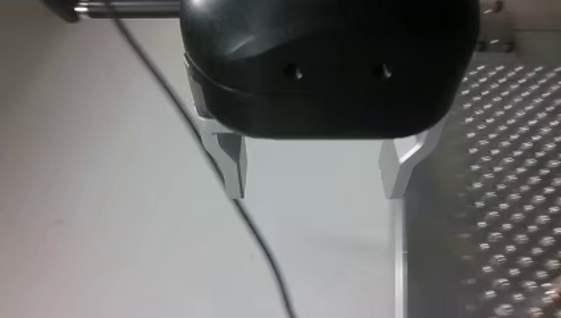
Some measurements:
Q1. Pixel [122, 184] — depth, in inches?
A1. Its depth is about 16.1 in.

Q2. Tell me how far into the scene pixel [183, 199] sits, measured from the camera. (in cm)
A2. About 39.1 cm from the camera.

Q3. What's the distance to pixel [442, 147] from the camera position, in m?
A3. Its depth is about 0.395 m.

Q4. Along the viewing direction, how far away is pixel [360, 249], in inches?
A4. 13.5 in or so.

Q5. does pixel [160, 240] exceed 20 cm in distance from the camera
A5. yes

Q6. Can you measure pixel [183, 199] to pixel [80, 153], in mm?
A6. Somewhere around 143 mm.

